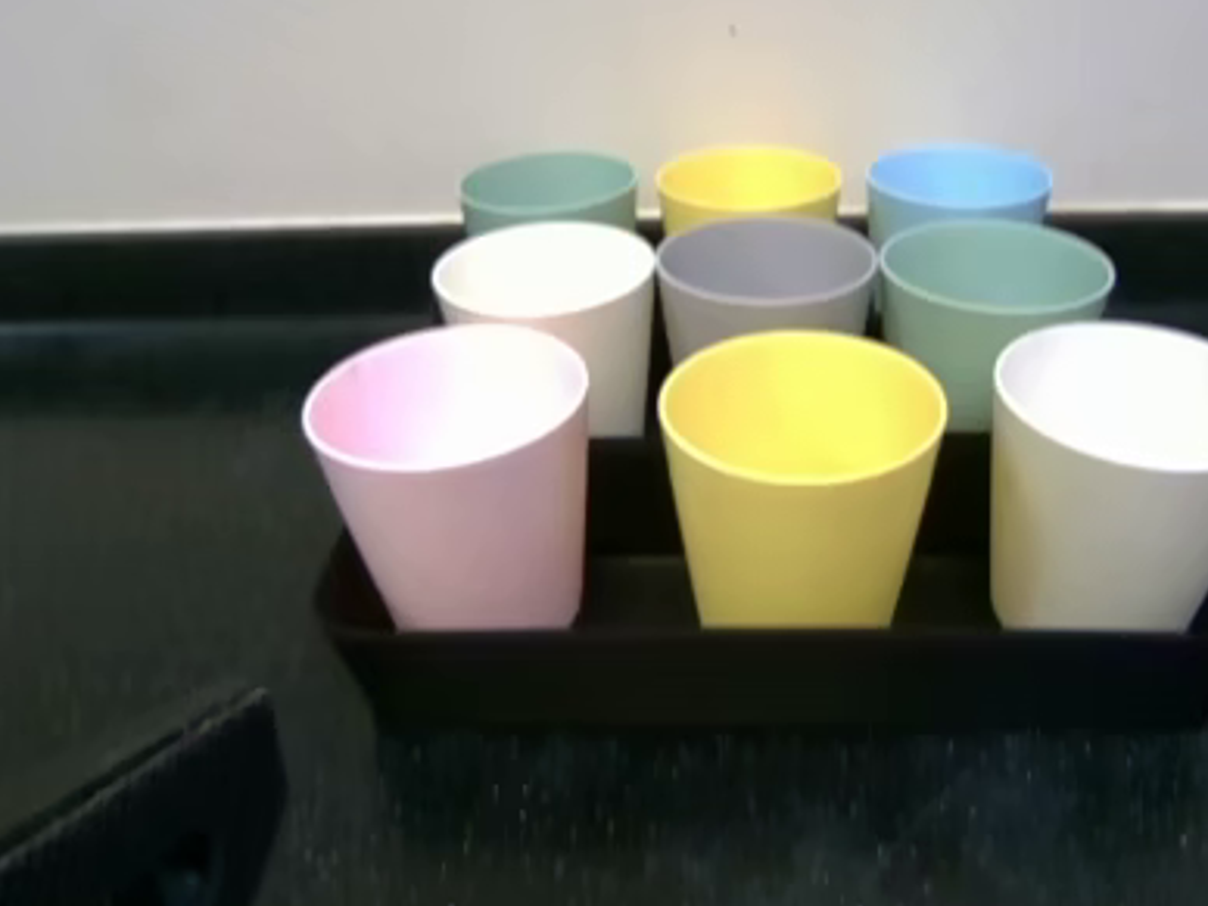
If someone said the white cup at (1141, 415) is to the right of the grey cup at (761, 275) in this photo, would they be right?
yes
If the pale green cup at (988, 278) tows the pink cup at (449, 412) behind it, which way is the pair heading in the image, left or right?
right
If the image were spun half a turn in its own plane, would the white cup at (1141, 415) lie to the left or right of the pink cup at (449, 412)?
left
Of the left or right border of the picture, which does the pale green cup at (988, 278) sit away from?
left
